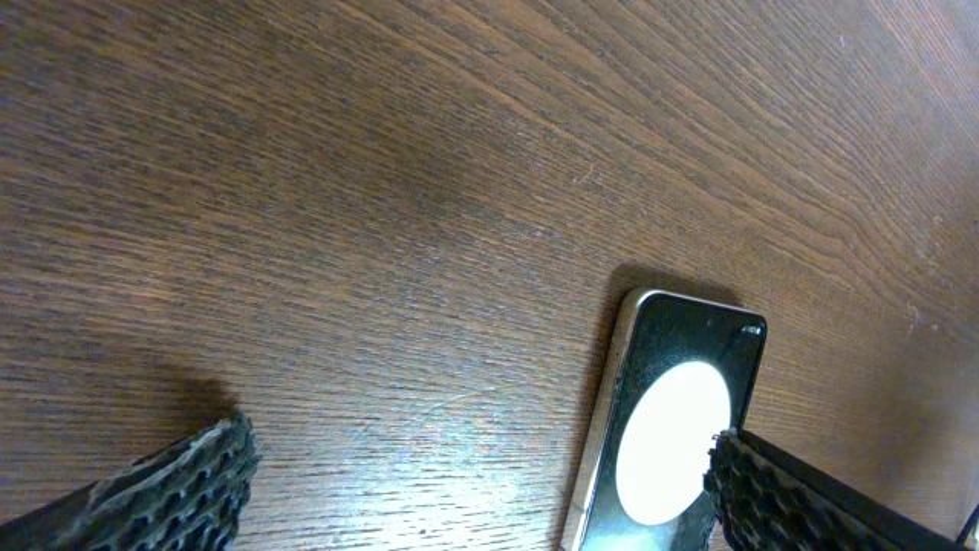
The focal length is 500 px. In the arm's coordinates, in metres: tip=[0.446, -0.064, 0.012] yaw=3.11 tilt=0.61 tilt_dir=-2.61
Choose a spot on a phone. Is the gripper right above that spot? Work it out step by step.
Phone: at (689, 342)
Where the gripper would land: (424, 399)
Offset right in the image ≈ 0.089 m
Offset up in the image ≈ 0.004 m
Image right, in the arm's axes = (cos(yaw), sin(yaw)) = (cos(3.11), sin(3.11)) = (-1.000, 0.032)
Image up, in the arm's axes = (-sin(yaw), cos(yaw)) = (-0.032, -1.000)
Move = offset right · image right + offset up · image up = 0.089 · (-1.000, 0.032) + 0.004 · (-0.032, -1.000) = (-0.089, -0.001) m
Target = tip + move = (0.446, -0.064) + (-0.089, -0.001) = (0.357, -0.065) m
Distance to move = √((-0.089)² + (-0.001)²) = 0.089 m
Lined up (within 0.02 m)? 0.089 ≥ 0.02, so no
